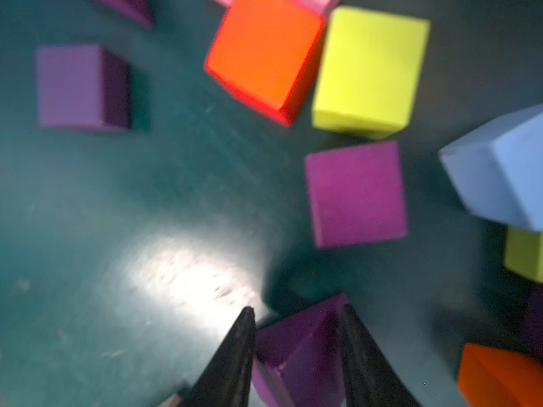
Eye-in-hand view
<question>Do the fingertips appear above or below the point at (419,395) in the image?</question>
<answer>above</answer>
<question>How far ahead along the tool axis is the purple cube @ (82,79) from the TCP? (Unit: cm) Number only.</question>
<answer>3.8</answer>
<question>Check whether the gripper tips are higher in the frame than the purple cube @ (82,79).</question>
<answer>no</answer>
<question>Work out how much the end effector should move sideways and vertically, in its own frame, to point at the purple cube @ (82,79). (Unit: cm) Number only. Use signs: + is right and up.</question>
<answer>-8.6, 8.4</answer>
